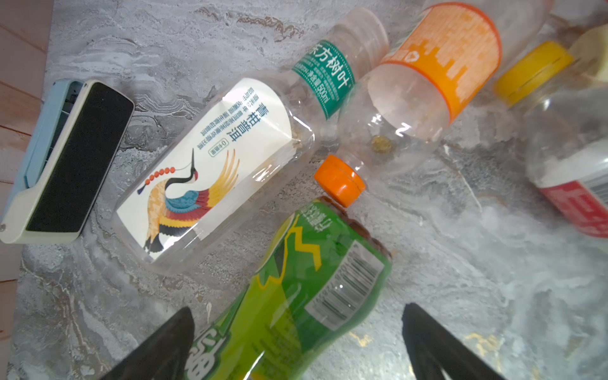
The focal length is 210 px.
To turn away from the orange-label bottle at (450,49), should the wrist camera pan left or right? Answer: left
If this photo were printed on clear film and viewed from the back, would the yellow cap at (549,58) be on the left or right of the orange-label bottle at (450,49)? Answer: left
